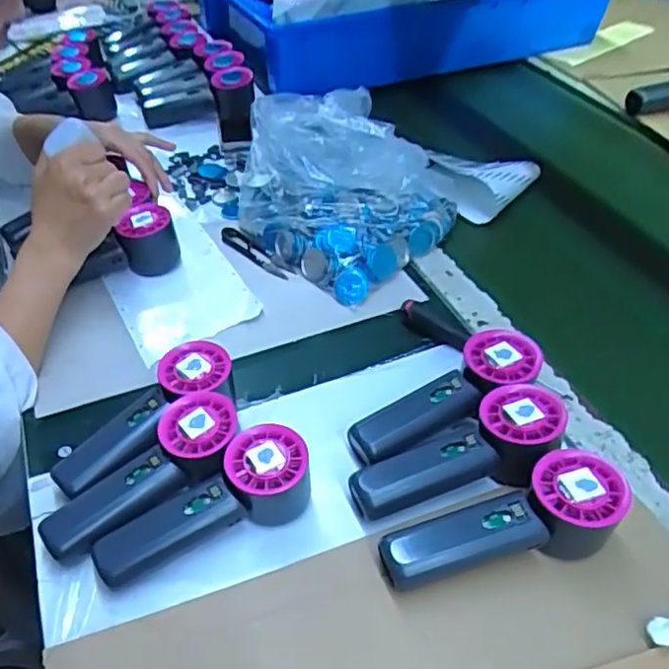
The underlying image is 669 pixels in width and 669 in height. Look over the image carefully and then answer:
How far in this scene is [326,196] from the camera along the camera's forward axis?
2.206 ft

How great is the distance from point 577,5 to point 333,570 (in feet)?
3.339

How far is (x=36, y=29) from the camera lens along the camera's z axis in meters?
1.212

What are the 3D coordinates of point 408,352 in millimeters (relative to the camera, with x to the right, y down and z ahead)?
(65, 18, 561)

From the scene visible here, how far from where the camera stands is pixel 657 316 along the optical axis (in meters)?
0.643

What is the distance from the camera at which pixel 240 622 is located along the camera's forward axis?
0.374 m

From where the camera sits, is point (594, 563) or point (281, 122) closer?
point (594, 563)

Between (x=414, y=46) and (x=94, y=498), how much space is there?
87.6 cm

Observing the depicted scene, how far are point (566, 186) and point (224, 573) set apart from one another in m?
0.604

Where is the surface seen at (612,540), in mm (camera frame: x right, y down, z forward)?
(186, 140, 423)

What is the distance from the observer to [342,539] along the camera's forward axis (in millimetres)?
417

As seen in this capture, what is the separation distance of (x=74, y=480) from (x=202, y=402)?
0.350 feet

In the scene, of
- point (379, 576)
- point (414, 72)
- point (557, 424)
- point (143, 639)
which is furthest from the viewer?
point (414, 72)

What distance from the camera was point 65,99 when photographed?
869mm

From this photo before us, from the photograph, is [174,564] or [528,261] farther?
[528,261]

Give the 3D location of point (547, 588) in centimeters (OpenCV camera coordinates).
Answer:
(13.7, 16.6, 39.9)

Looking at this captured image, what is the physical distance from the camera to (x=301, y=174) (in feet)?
2.212

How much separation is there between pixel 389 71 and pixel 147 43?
15.99 inches

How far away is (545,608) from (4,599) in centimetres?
75.4

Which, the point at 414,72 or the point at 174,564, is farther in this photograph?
the point at 414,72

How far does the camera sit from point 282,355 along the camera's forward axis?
0.556 m

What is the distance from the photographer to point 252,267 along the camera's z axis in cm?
65.5

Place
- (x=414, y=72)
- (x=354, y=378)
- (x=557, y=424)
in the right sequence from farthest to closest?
(x=414, y=72) → (x=354, y=378) → (x=557, y=424)
